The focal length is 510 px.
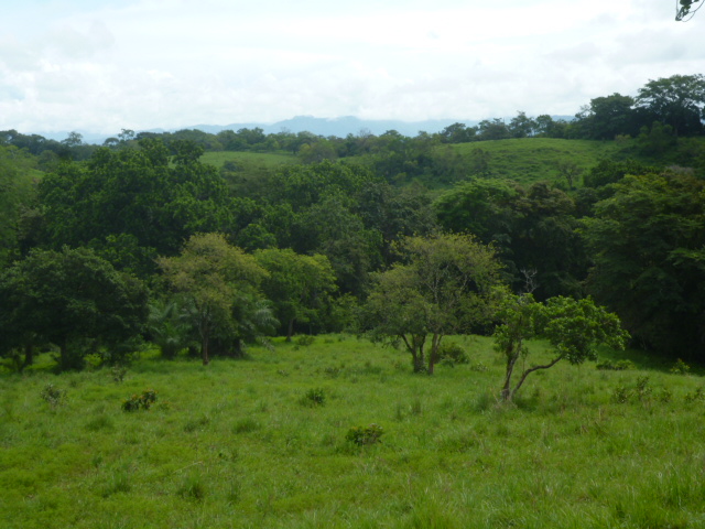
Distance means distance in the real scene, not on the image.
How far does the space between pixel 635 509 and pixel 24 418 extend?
46.3ft

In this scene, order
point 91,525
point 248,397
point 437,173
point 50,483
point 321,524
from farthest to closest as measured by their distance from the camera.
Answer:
point 437,173 → point 248,397 → point 50,483 → point 91,525 → point 321,524

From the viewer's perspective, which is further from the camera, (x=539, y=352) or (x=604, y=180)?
(x=604, y=180)

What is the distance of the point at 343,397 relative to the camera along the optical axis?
16.3m

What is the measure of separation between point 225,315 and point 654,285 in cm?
2162

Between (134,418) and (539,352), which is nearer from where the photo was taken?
(134,418)

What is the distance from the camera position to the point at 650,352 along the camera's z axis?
29.3m

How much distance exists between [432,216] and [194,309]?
1033 inches

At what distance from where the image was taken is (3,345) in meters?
22.7

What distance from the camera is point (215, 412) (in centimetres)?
1423

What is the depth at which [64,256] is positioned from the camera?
78.7 feet

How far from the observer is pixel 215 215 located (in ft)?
129

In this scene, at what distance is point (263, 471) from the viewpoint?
953 cm

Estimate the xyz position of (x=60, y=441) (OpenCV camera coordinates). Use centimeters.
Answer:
(-651, 393, 1138)

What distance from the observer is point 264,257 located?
3488 centimetres

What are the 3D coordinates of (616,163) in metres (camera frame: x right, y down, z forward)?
(27.02, -10.32, 52.34)

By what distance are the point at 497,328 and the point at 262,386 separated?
8.86 metres

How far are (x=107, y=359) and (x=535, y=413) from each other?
65.4ft

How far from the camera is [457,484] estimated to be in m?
7.63

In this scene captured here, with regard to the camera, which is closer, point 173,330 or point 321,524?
point 321,524

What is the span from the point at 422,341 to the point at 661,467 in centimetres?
1563

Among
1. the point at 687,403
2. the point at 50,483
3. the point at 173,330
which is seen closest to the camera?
the point at 50,483

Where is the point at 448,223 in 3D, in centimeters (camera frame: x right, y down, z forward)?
(851, -365, 4512)
